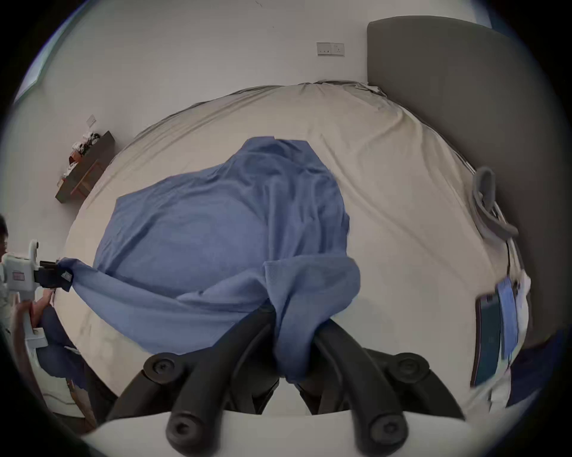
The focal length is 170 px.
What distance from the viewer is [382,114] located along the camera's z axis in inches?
18.18

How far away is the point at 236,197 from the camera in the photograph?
0.30 meters

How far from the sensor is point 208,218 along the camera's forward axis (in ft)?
0.94

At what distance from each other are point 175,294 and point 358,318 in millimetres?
259

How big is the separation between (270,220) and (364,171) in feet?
0.70

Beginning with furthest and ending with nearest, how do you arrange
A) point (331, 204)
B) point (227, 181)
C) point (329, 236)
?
point (227, 181) > point (331, 204) > point (329, 236)

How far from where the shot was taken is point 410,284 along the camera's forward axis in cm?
18.3

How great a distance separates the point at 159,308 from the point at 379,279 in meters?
0.33

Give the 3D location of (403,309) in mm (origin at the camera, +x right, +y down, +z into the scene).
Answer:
(152, 104, 168)

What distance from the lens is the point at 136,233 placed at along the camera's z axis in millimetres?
292

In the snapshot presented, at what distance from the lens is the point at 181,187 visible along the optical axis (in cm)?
35.4

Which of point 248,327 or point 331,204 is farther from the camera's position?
point 331,204

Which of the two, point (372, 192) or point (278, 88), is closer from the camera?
point (372, 192)

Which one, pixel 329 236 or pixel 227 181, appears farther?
pixel 227 181

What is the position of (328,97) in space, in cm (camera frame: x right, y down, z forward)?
(19.5, -59.9, 60.4)

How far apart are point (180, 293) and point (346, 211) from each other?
0.29 m

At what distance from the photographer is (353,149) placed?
34.8 cm

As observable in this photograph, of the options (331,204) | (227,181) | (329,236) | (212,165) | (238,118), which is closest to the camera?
(329,236)

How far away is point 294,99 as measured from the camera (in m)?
0.61

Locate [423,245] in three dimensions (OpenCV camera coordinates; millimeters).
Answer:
(215, 25, 207)

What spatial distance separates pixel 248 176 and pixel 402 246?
11.15 inches

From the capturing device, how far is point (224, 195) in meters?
0.31

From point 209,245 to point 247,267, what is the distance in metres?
0.08
